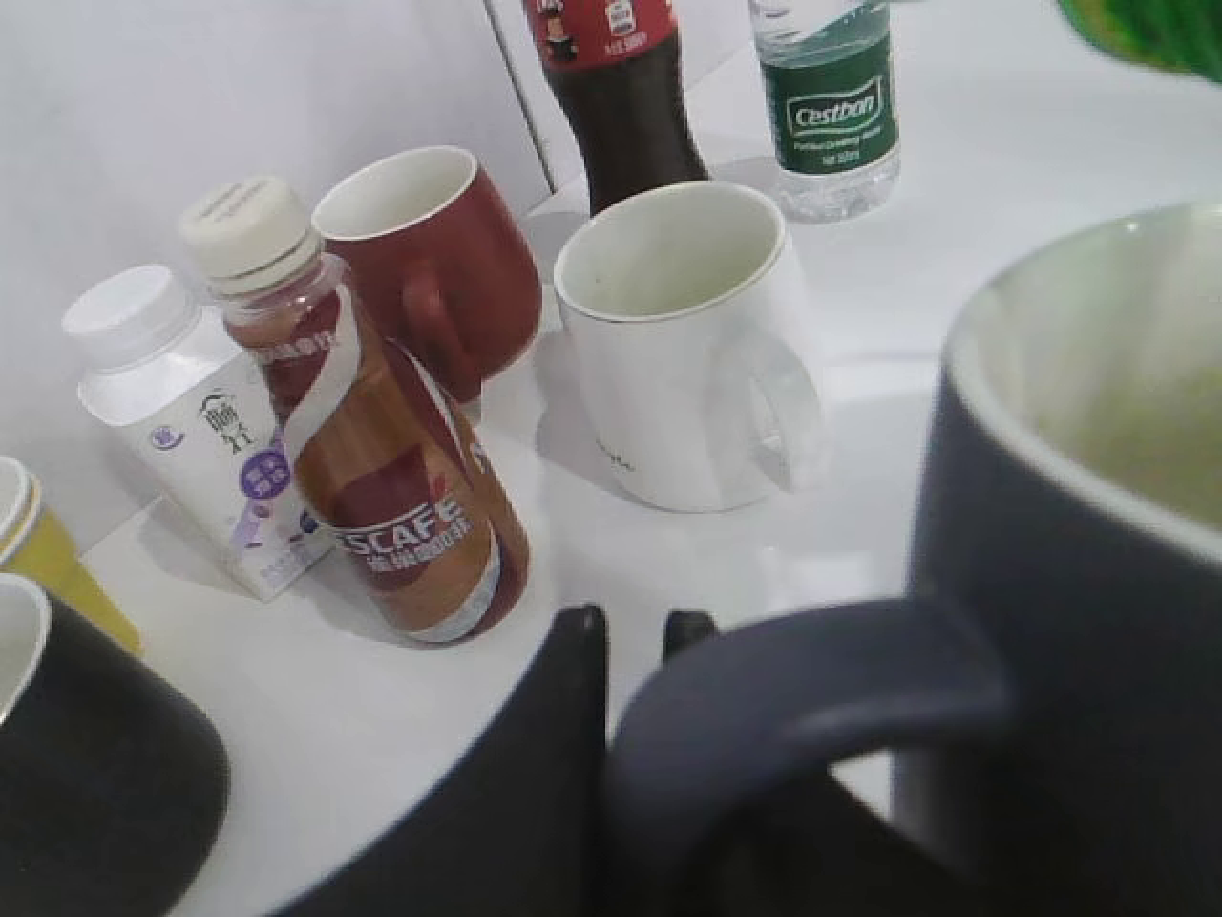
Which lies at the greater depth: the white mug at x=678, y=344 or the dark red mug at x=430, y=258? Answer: The dark red mug.
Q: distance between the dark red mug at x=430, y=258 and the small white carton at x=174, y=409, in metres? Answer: About 0.124 m.
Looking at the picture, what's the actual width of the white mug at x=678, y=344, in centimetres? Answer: About 7.8 cm.
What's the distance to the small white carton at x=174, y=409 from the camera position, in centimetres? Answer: About 31.7 cm.
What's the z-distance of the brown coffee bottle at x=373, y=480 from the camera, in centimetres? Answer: About 27.7 cm.
